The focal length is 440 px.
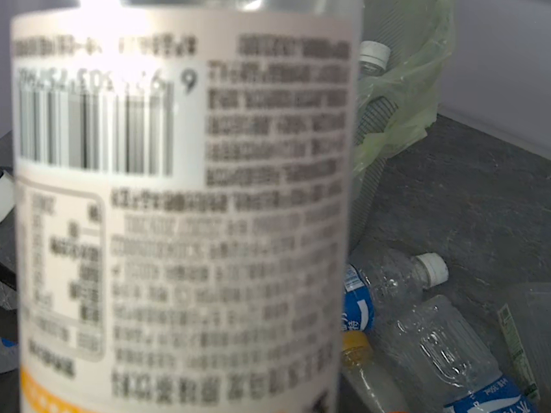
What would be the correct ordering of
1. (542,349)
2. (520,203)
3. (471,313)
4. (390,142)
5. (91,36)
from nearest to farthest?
(91,36)
(390,142)
(542,349)
(471,313)
(520,203)

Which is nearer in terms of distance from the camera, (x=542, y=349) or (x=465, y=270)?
(x=542, y=349)

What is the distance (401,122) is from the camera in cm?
34.3

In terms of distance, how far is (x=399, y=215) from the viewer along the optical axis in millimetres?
606

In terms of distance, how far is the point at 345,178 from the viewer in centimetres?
6.6

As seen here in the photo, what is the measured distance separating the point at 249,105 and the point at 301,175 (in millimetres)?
12

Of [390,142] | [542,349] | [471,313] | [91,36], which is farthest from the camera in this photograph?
[471,313]

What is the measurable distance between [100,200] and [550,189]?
2.205 ft

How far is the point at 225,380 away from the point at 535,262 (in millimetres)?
591

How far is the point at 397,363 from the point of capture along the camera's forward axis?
510mm

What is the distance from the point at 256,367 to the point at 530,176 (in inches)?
25.98

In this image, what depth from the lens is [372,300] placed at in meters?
0.49

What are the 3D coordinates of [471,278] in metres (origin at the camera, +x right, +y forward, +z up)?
(0.205, 0.564, -0.068)

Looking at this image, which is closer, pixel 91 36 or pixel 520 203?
pixel 91 36

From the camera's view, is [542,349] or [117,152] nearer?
[117,152]

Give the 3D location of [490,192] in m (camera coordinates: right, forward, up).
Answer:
(0.256, 0.625, 0.023)

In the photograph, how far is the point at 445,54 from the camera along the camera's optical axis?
326 millimetres

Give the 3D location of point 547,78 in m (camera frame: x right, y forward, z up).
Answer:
(0.324, 0.614, 0.154)

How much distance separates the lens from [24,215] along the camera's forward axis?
5.6 centimetres

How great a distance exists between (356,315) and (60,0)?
0.46 m

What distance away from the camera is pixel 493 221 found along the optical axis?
0.60 meters

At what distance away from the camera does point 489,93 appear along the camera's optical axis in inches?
26.08
